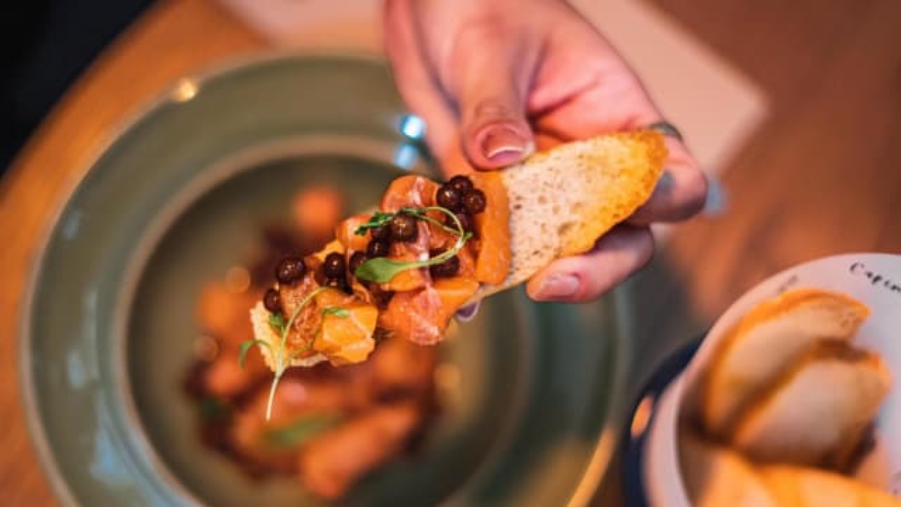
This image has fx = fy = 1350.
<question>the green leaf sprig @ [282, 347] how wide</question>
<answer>14 mm.</answer>
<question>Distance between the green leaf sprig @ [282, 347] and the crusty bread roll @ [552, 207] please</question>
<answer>85 mm.</answer>
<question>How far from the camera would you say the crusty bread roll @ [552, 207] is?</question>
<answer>364 mm.</answer>
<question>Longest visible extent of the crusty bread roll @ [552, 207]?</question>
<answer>122 mm.</answer>
